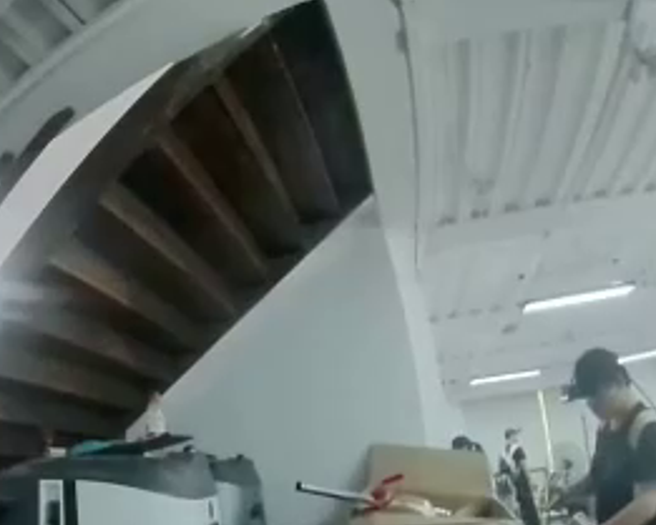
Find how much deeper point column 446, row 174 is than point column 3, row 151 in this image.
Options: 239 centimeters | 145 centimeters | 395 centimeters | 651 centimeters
145 centimeters

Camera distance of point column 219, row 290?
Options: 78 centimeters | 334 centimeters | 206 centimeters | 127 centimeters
206 centimeters

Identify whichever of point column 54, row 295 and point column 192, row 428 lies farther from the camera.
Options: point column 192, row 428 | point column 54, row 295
point column 192, row 428

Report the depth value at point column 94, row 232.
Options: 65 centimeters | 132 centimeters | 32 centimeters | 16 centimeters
132 centimeters

